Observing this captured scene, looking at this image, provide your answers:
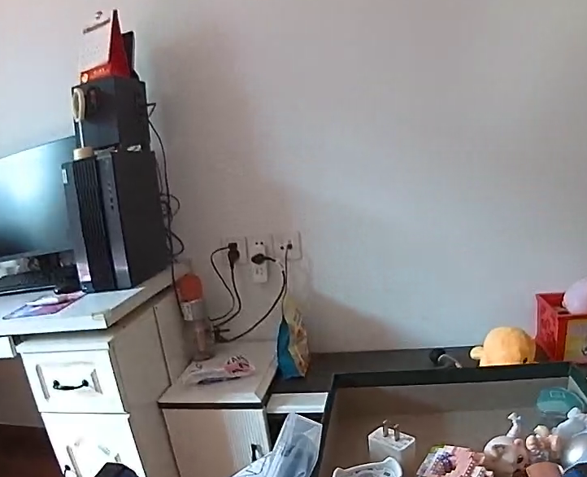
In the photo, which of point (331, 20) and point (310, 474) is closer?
point (310, 474)

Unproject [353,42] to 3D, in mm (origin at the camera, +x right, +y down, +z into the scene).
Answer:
(165, -593, 1423)

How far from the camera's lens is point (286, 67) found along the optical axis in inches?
57.65

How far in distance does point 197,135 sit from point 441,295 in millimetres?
900

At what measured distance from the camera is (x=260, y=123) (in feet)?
4.92

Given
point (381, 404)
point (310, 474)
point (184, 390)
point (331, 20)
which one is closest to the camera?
point (310, 474)

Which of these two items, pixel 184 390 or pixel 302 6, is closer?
pixel 184 390

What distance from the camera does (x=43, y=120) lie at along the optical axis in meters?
1.63

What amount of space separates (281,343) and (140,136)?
728 millimetres

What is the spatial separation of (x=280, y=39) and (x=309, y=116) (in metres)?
0.27

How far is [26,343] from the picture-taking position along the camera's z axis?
3.689ft

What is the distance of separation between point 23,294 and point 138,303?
51.5 centimetres

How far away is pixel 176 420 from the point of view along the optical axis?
126.0cm

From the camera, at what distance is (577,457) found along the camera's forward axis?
13.59 inches

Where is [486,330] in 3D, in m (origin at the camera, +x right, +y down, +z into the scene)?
(0.600, 0.275, 1.460)

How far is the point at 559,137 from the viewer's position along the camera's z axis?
134.9 cm

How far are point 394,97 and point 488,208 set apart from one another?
1.414ft

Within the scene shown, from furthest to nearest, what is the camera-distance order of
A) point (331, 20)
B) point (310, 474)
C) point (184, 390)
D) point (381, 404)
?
point (331, 20), point (184, 390), point (381, 404), point (310, 474)

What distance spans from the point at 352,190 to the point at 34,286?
3.414ft

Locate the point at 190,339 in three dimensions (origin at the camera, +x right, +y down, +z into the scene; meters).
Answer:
(-0.318, 0.299, 1.493)

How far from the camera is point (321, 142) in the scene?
4.843 ft

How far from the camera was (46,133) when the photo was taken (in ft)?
5.36
